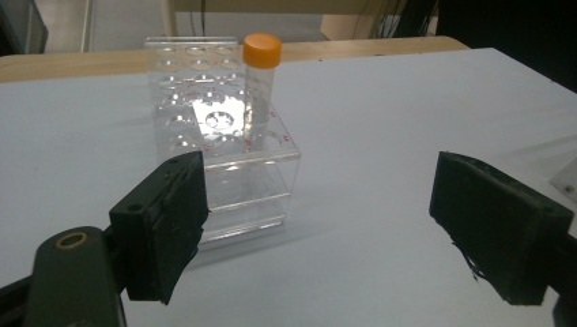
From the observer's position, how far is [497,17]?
1.112 metres

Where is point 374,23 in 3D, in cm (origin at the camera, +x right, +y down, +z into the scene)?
(50.0, -80.5, 169.5)

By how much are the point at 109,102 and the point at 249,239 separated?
0.673ft

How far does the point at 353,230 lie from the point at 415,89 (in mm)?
267

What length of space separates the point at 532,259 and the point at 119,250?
0.304 ft

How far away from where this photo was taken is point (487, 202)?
0.251 ft

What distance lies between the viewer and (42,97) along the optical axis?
0.927 feet

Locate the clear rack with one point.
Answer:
[225,164]

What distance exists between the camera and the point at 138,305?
6.61 inches

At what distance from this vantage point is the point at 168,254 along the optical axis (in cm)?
7.0

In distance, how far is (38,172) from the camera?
222 mm

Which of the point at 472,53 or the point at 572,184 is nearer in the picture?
the point at 572,184

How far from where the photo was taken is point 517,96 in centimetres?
44.1

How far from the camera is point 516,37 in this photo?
3.450 ft

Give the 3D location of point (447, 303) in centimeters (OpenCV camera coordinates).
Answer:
(10.7, 9.4, 19.8)

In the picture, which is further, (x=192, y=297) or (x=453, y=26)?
(x=453, y=26)

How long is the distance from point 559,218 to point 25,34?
1.785 m
